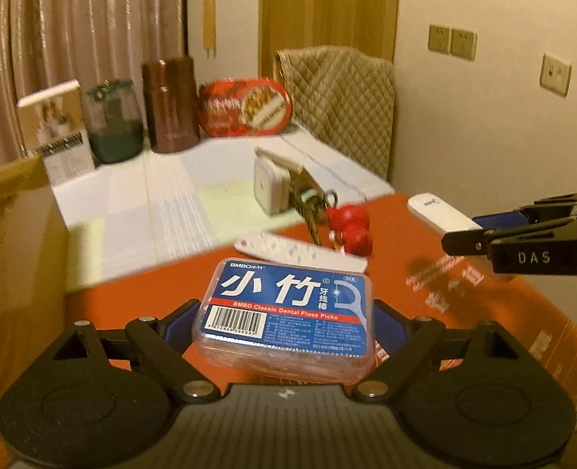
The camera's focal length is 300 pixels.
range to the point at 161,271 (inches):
12
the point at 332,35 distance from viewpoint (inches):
28
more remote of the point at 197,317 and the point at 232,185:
point at 232,185
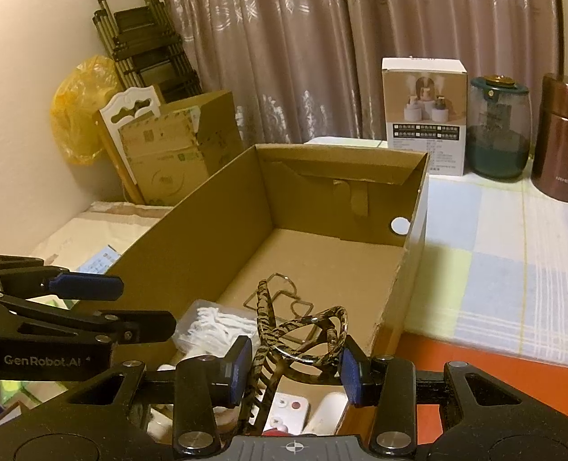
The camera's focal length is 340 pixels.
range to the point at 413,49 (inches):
47
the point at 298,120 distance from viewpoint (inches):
66
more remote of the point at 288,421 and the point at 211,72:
point at 211,72
